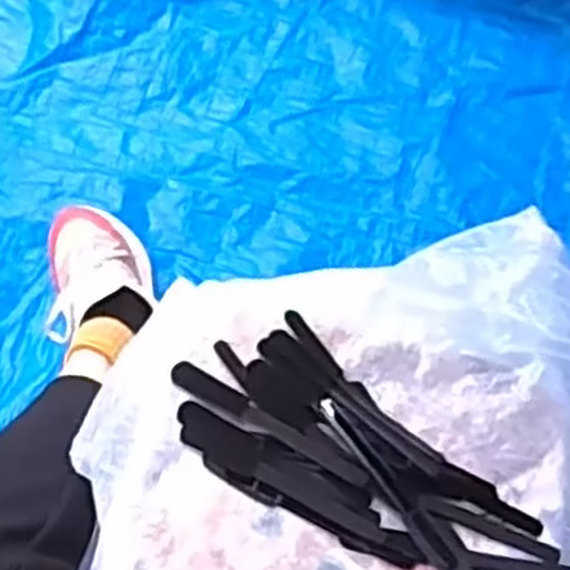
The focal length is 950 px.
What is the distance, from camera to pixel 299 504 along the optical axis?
59.5cm

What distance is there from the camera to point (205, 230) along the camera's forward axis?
0.998 meters

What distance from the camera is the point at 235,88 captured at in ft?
3.603

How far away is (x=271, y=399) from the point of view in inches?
24.55

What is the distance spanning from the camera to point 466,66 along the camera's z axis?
1.142 m

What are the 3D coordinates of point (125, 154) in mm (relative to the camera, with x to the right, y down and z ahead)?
(-173, -140, 1042)

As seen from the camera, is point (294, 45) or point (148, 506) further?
point (294, 45)

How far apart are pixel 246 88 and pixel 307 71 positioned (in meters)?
0.072

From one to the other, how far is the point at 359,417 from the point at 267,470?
6.9cm

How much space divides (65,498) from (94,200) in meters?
0.423

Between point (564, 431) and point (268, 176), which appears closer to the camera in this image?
point (564, 431)

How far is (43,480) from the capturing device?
0.649m

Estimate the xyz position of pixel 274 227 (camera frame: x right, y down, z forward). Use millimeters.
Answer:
(-13, -58, 1005)

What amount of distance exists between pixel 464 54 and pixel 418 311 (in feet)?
1.877

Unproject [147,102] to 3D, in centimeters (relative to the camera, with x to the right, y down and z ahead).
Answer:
(-15.3, -20.0, 107.6)

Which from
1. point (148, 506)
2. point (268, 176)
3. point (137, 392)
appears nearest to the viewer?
point (148, 506)

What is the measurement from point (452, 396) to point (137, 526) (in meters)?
0.224

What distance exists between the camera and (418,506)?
59.8cm

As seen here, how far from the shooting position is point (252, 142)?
1.058 meters

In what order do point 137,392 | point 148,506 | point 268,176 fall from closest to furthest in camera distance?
point 148,506 → point 137,392 → point 268,176

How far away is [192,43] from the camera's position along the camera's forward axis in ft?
3.686

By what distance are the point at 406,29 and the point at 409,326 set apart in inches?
23.72

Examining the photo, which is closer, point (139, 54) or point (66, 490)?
point (66, 490)
